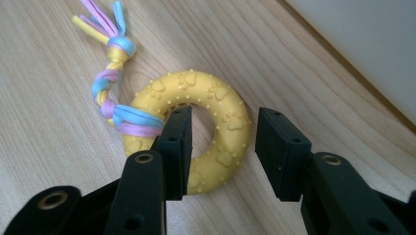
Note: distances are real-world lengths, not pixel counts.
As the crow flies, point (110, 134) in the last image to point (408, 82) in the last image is 0.161 meters.
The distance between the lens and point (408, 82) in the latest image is 0.099 meters.
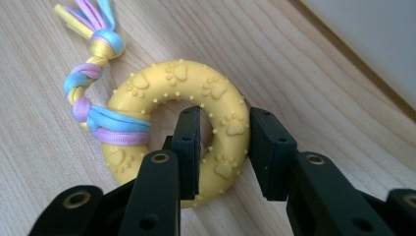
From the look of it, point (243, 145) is 0.091 meters from the camera.
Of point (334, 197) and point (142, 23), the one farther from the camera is point (142, 23).
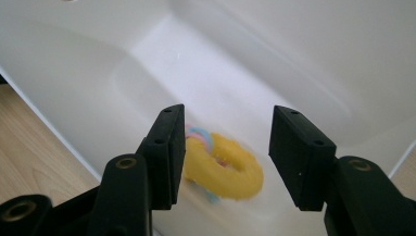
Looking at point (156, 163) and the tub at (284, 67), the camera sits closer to point (156, 163).
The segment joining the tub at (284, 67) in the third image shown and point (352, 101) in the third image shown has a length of 0.072 meters.
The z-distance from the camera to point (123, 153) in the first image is 0.130 meters.
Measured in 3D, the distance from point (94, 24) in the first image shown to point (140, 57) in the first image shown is 0.039 meters.
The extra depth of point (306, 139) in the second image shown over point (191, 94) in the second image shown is 0.021 meters.
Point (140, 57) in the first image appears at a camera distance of 0.143 meters.
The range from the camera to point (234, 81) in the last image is 0.250 meters.
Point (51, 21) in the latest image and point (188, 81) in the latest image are 0.129 meters apart.
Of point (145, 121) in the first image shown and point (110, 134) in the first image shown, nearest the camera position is point (145, 121) in the first image shown.
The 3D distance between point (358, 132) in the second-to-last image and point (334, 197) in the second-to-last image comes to 0.078 meters.
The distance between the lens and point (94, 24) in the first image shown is 0.144 meters.
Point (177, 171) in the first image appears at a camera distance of 0.075 meters.
